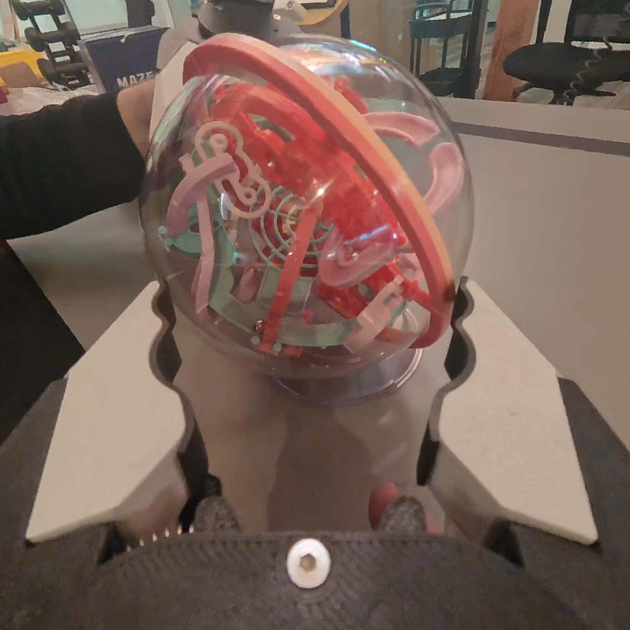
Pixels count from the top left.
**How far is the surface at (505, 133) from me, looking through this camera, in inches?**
21.0 inches

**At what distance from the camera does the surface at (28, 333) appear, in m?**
0.306 metres

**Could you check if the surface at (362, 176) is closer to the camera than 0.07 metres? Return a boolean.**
false

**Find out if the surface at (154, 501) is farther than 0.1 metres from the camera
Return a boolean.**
false

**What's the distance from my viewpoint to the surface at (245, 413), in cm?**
22.5 centimetres

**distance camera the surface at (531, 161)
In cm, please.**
45.1 centimetres

